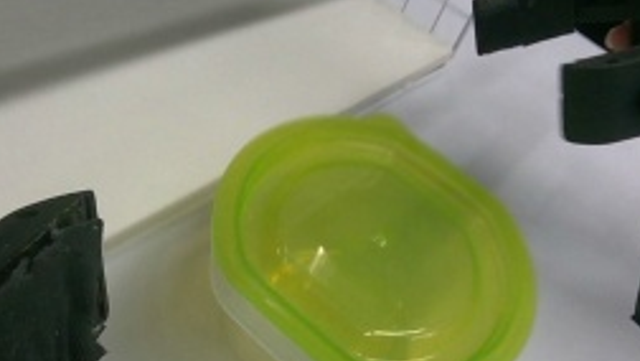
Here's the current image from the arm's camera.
Could you estimate how far point <328, 278> is from the camera? Use m. Answer in a sentence. Answer: I'd say 0.165 m.
Would you say point <224, 44> is behind point <100, 179>, depth-wise, from the camera's view? Answer yes or no. Answer: yes
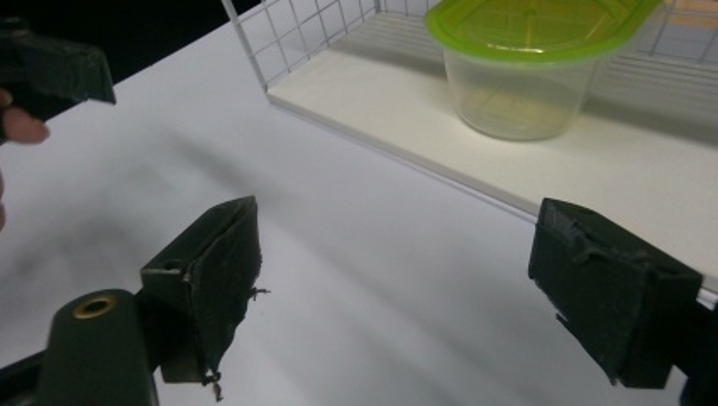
Could you estimate how far point <495, 349> is from the camera? Use m. Answer in a sentence. Answer: I'd say 0.158 m.
Would you say point <156, 44> is behind point <339, 127>, depth-wise, from the camera's view? Answer yes or no. Answer: yes
